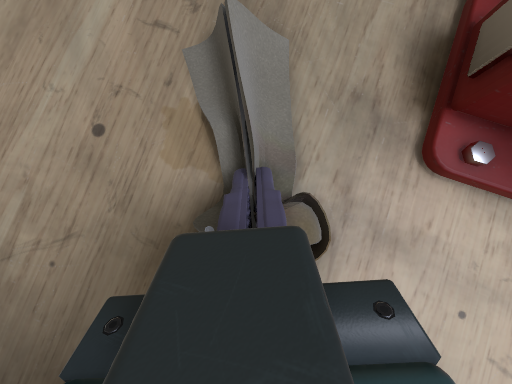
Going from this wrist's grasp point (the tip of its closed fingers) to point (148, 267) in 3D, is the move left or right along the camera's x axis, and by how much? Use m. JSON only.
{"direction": "left", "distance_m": 0.085}

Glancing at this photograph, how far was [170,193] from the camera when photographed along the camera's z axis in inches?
7.25

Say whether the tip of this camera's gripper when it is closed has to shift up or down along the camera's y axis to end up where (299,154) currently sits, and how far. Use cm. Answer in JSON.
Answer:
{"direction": "up", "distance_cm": 2.0}

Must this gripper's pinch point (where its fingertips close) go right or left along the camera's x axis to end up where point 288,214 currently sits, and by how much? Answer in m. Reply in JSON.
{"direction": "right", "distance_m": 0.022}

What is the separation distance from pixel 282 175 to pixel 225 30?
4.48 inches

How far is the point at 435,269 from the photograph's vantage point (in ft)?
0.560

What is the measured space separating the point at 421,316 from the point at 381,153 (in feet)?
0.422

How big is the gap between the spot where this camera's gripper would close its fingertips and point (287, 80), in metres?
0.091

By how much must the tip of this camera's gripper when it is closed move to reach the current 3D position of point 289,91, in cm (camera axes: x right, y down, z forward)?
(3.0, -7.4, 1.7)

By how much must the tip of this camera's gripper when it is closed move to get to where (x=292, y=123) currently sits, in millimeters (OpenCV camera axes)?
(33, -47, 18)

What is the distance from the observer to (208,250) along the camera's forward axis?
45 mm

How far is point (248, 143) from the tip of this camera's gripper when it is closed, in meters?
0.026

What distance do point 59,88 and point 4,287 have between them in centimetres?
17.4

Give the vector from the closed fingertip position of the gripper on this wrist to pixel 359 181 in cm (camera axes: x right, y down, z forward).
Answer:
(8.6, 0.2, 1.1)

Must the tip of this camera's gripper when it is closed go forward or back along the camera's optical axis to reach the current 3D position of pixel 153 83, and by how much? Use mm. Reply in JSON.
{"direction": "forward", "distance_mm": 27}

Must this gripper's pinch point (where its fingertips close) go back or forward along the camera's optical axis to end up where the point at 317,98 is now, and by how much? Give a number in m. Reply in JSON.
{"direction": "forward", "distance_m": 0.020}

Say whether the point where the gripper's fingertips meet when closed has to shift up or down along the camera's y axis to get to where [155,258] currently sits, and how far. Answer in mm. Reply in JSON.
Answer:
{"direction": "down", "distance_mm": 65}

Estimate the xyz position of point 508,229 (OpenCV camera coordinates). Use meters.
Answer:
(0.196, 0.029, 0.172)

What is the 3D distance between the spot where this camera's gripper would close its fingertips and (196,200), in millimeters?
52

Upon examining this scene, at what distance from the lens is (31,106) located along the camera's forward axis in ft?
0.646
